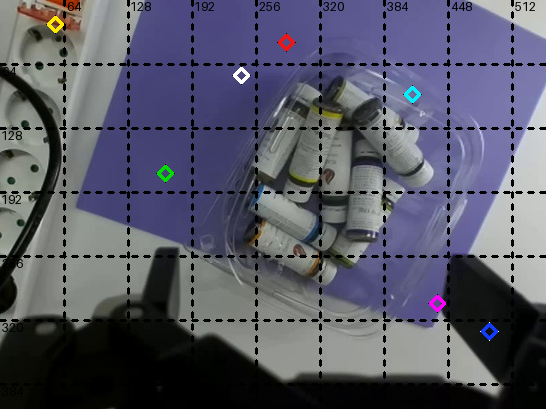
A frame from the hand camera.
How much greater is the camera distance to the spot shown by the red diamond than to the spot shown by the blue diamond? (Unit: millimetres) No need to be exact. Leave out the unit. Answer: 245
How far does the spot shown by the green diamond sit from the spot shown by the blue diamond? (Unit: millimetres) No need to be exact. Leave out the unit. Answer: 287
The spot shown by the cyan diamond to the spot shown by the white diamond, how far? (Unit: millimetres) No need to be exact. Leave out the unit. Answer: 140
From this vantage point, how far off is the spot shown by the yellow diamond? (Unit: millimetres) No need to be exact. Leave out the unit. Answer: 312
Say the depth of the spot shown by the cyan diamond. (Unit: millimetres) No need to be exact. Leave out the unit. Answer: 415
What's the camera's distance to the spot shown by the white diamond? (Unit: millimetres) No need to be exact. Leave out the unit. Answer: 382
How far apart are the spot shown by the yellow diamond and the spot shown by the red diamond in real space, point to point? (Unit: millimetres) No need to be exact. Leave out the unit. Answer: 168
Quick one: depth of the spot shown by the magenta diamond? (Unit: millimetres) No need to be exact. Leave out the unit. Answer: 457
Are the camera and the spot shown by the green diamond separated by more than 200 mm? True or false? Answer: true
